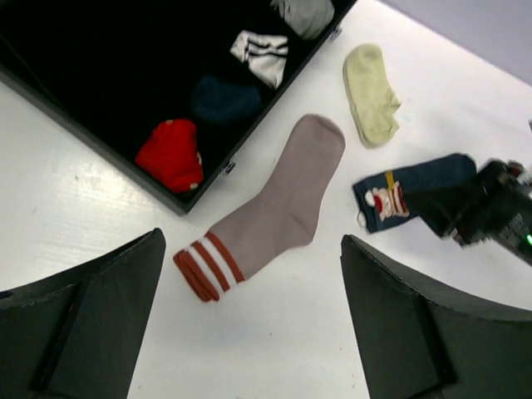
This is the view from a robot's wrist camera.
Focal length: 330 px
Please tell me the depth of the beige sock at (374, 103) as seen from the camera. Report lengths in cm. 48.5 cm
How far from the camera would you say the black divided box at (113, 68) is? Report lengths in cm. 32.9 cm
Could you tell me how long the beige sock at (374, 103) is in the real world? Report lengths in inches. 5.7 in
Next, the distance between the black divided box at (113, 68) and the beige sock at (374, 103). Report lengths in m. 0.355 m
